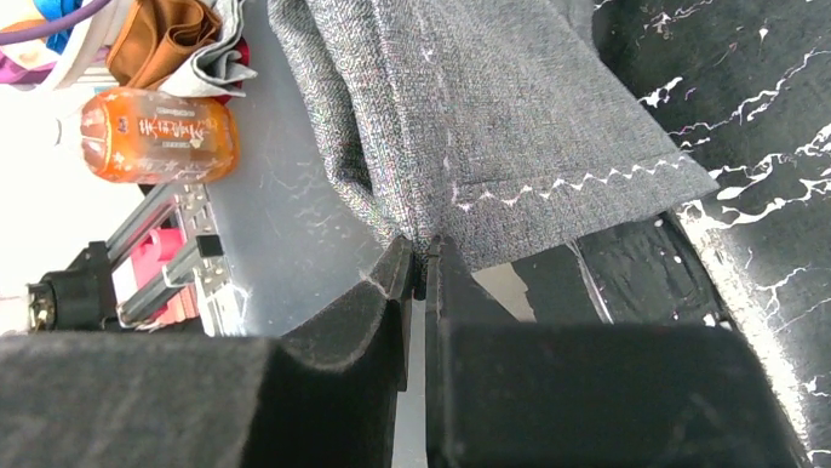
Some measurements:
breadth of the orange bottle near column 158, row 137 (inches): 4.0
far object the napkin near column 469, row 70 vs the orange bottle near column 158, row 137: orange bottle
